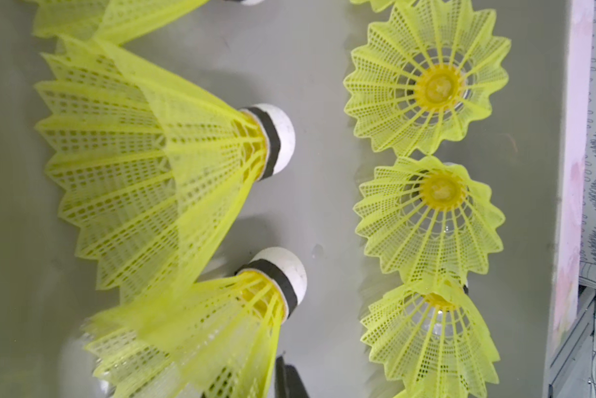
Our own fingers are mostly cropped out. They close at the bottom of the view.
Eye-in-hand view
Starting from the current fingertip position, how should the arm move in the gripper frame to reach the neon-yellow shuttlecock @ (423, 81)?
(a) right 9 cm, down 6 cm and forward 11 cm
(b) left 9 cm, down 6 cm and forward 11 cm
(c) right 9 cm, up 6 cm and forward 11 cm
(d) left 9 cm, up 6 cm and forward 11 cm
(c)
